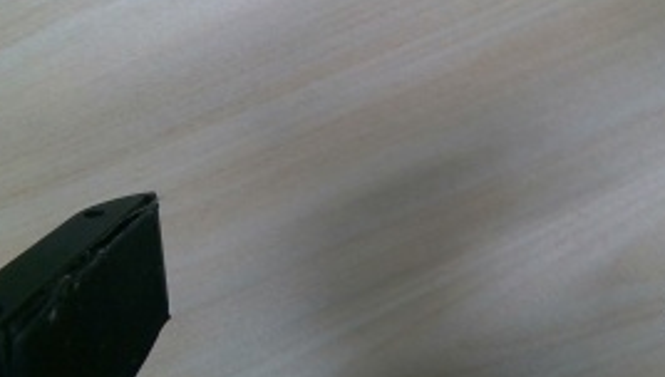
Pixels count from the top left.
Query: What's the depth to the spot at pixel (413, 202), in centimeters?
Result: 14.0 centimeters
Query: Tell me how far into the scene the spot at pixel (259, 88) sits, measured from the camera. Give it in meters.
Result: 0.141 meters
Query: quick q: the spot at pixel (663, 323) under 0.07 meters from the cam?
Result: no
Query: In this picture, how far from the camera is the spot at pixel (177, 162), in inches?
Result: 5.6 inches
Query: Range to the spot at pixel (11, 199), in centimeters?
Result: 14.7 centimeters
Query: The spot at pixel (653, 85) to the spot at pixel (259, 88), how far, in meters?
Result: 0.102 meters
